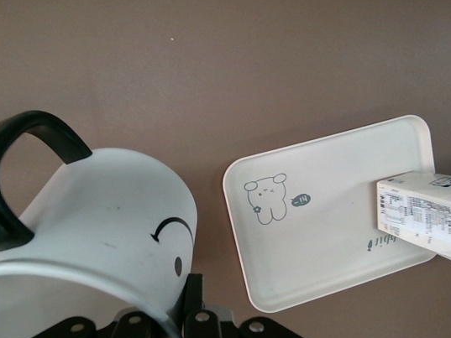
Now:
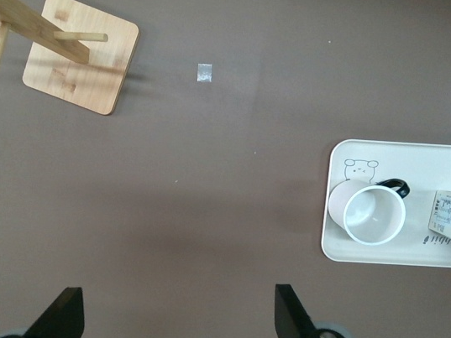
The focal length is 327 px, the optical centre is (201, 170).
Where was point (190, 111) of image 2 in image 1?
[12, 188]
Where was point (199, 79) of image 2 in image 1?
hidden
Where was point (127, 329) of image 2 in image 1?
out of view
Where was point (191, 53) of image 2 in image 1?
out of view
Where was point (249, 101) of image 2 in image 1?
[91, 148]
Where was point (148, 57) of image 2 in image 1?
out of view
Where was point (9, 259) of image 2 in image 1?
out of view
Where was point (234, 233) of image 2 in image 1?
hidden
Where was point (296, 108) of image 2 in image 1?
[158, 139]
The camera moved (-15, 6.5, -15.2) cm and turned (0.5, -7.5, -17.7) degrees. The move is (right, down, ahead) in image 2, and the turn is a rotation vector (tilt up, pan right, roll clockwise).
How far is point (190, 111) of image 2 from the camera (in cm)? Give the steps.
In image 1: (12, 188)
Lens distortion: small
With the camera's turn undone = (12, 188) rotated by (-0.5, 7.5, 17.7) degrees = (68, 141)
Disparity in x = 68 - 190 = -122 px
Pixels from centre = 68 - 201 = -133 px
Depth = (focal length * move right - pixels from centre * move ahead) / disparity = (327 * (-15) - (-133) * (-15.2)) / (-122) = (-4905 - 2021.6) / (-122) = -6926.6 / (-122) = 56.8 cm
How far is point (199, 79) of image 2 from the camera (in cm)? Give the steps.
In image 1: hidden, so can't triangulate
Depth by eye ≈ 55.6 cm
